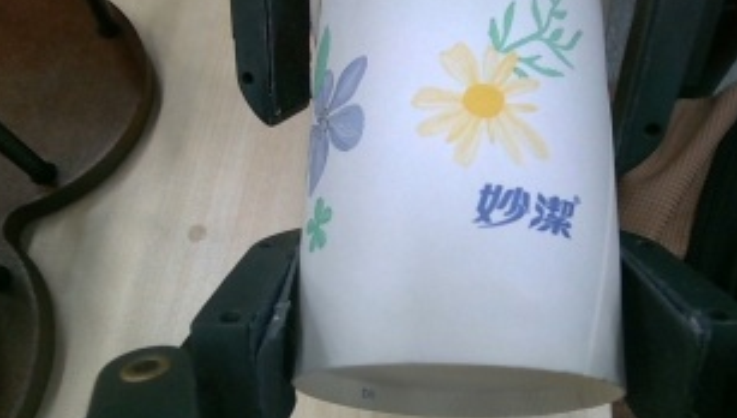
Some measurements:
How far apart, point to point, are the surface at (99,361) and the surface at (390,87)?
[A] 29.0 centimetres [B] 14.7 centimetres
Answer: B
How far does the camera sit from the surface at (246,402)?
[A] 6.8 centimetres [B] 13.8 centimetres [C] 3.3 centimetres [D] 28.1 centimetres
Answer: A
What's the camera's distance to the surface at (8,171)?
[A] 18.3 centimetres [B] 9.5 centimetres
Answer: A
From the camera, how far is the surface at (390,87)?
[A] 7.1 centimetres [B] 13.8 centimetres
Answer: A
